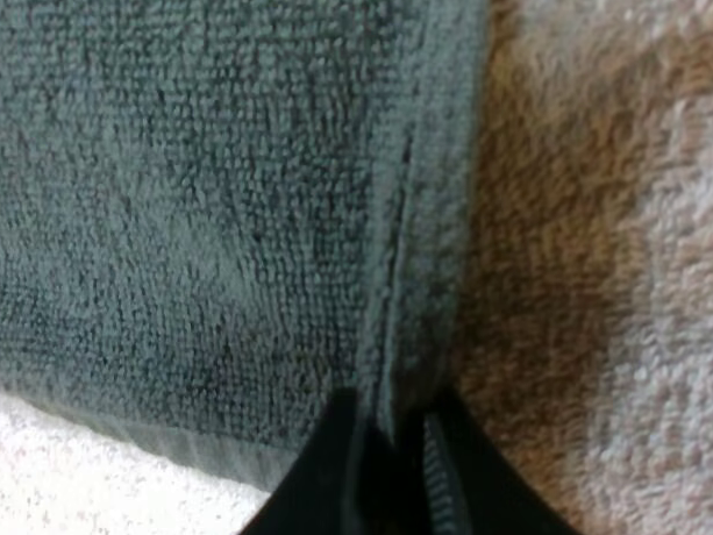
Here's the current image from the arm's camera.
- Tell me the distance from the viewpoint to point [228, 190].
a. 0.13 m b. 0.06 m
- a. 0.13 m
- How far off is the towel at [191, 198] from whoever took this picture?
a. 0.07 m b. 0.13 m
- b. 0.13 m
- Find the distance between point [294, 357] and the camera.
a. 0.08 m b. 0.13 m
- b. 0.13 m
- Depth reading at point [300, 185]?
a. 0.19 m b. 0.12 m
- b. 0.12 m
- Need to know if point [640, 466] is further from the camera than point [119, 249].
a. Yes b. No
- b. No
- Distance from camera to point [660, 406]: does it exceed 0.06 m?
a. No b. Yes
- b. Yes
